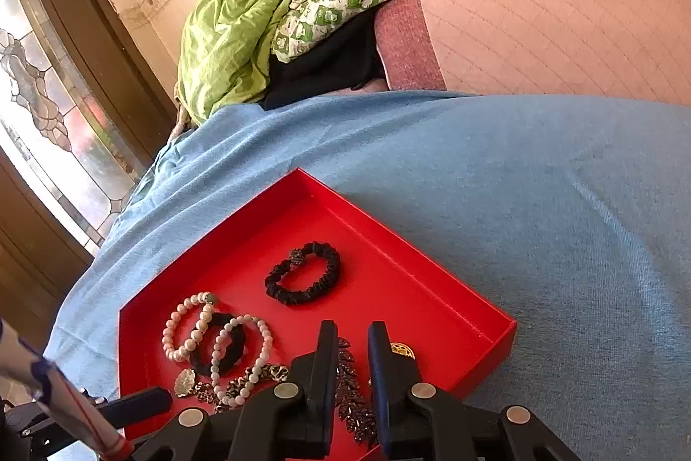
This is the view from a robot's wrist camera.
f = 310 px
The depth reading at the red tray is 15.8 cm.
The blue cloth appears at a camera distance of 17.4 cm.
